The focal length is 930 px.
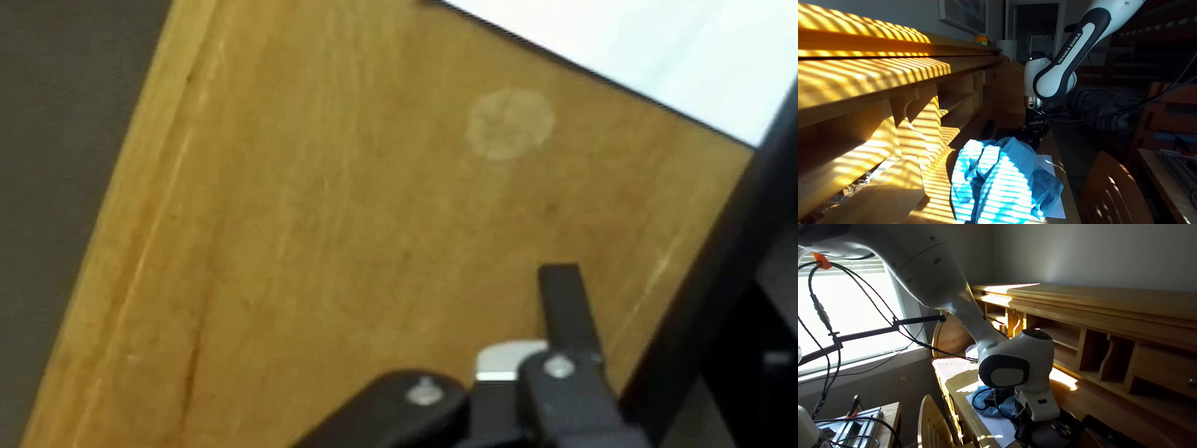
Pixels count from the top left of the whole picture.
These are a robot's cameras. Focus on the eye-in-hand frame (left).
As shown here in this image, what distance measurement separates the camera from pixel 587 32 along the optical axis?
16.7cm

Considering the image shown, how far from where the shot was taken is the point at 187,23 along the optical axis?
0.18 metres

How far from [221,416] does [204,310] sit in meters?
0.03

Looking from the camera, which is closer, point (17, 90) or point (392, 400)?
point (392, 400)

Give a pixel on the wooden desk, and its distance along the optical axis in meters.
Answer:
(350, 179), 0.184 meters

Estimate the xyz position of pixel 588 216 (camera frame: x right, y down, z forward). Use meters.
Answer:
(0.037, -0.002, 0.179)

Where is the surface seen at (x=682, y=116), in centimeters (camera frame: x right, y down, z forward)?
(5.3, -2.0, 17.0)

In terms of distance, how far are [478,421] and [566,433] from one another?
0.02 metres

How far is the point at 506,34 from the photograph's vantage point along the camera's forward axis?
0.17 meters

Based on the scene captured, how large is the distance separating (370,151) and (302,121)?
0.047 feet

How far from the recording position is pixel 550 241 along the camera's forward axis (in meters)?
0.18

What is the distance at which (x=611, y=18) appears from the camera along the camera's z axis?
0.544 feet

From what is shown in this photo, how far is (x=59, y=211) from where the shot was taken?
42.50 inches

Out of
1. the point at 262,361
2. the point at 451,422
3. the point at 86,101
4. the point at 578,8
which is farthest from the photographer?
the point at 86,101

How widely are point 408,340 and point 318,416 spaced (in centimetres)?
2.7

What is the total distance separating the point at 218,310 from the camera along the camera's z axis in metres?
0.20

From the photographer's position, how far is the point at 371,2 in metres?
0.17

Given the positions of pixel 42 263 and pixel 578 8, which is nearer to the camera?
pixel 578 8
